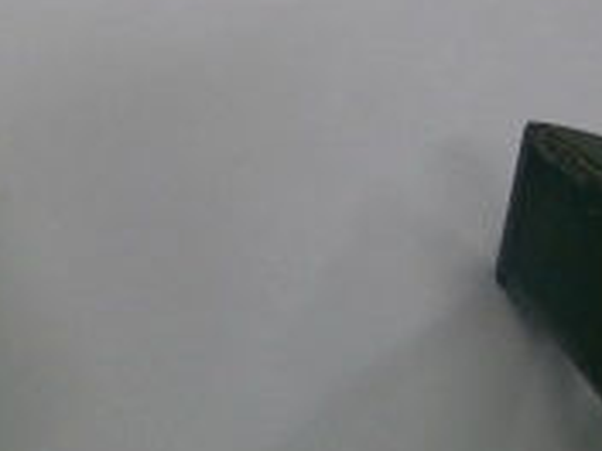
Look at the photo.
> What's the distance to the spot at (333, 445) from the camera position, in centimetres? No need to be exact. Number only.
10
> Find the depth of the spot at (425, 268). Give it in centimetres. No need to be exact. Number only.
11
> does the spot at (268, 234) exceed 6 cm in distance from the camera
yes
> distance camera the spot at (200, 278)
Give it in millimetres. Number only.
103
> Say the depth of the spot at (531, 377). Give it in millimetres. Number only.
105
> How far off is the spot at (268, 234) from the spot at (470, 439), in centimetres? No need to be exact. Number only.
4
